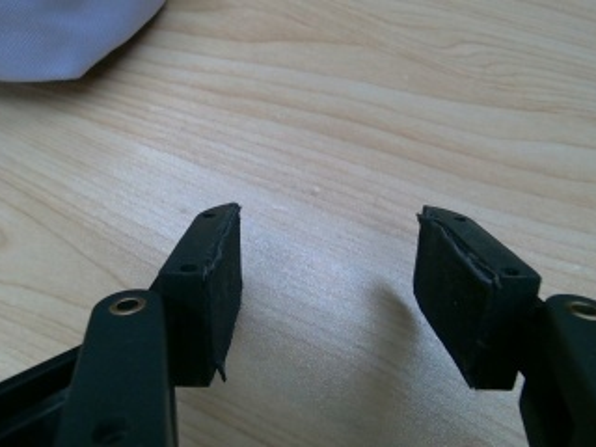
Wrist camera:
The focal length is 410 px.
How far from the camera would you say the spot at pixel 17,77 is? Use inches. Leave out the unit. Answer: 4.8
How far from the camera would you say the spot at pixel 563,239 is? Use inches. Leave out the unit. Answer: 5.0
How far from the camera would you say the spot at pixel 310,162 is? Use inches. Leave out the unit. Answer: 5.3
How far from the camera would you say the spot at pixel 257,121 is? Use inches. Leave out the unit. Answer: 5.6
